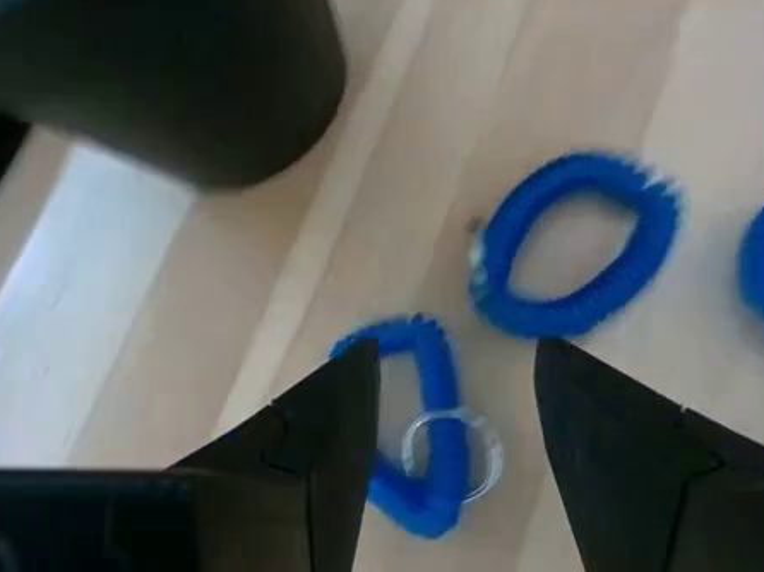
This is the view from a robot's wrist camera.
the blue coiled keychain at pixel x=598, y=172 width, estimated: 5.8 cm
